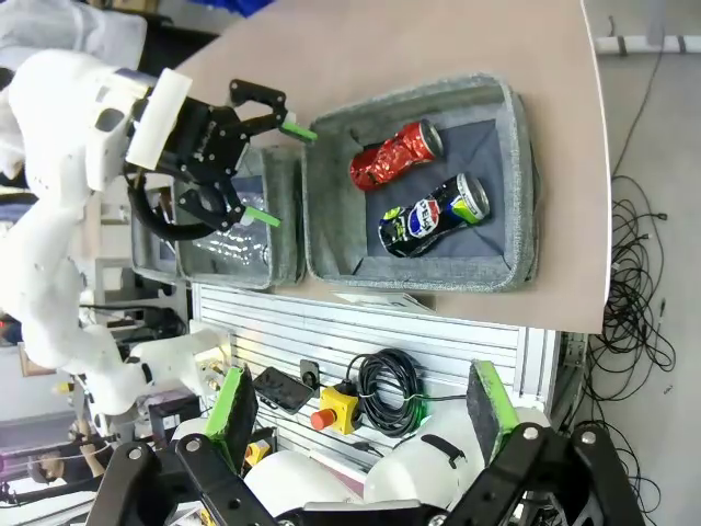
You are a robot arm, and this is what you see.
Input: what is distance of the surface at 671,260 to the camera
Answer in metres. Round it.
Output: 0.95 metres
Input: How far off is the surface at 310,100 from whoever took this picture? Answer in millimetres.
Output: 626 millimetres
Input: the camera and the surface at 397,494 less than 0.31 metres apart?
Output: nope
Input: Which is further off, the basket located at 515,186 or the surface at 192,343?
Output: the surface at 192,343
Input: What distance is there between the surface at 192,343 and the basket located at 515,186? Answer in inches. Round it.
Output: 38 inches
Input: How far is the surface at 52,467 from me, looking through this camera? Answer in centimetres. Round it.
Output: 192 centimetres
